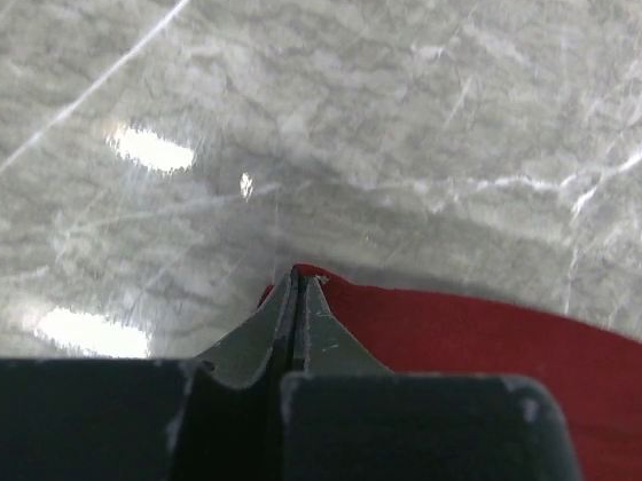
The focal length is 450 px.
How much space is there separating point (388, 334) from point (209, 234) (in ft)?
0.344

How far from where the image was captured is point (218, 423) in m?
0.046

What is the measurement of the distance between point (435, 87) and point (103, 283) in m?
0.181

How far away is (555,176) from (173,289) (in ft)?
0.684

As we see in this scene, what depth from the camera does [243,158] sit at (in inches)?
8.02

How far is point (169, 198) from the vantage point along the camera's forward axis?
0.198 metres

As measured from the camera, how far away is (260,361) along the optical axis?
79mm

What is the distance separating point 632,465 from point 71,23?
1.296 feet

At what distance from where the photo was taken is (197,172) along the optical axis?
0.654 ft

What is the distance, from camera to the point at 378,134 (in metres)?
0.218

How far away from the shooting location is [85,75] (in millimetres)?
184

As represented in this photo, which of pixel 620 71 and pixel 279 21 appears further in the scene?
pixel 620 71

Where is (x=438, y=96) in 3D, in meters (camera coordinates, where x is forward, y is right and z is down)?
(0.223, 0.059, -0.072)

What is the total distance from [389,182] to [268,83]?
74mm

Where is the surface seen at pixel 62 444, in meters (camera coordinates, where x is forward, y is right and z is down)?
(0.030, -0.018, 0.014)

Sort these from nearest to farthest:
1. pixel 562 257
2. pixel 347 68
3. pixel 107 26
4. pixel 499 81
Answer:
1. pixel 107 26
2. pixel 347 68
3. pixel 499 81
4. pixel 562 257

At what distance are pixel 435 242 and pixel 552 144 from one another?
8.6 centimetres

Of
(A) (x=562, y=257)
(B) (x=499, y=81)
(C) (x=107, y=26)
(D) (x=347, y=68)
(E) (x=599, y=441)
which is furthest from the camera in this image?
(E) (x=599, y=441)

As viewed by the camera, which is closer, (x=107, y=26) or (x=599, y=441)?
(x=107, y=26)

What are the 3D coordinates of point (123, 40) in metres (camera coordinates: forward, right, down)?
(0.185, -0.083, -0.084)

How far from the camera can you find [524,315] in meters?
0.251

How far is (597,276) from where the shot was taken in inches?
10.28
